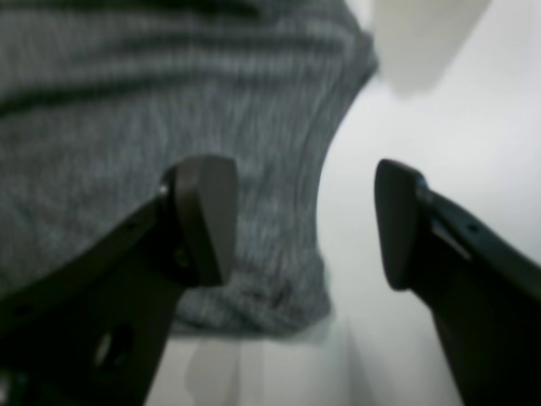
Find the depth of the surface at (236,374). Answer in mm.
186 mm
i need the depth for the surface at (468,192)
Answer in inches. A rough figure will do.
9 in
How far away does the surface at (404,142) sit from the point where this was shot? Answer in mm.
227 mm
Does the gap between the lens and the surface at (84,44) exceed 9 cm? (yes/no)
Yes
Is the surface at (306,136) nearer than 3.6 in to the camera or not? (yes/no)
No
